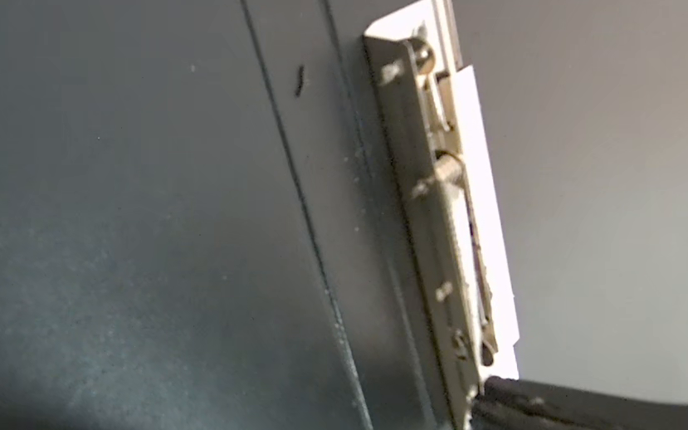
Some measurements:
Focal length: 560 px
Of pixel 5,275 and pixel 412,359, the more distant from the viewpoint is pixel 412,359.
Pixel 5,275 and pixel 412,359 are 9.6 cm apart.
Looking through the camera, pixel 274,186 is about 10.5 cm away.
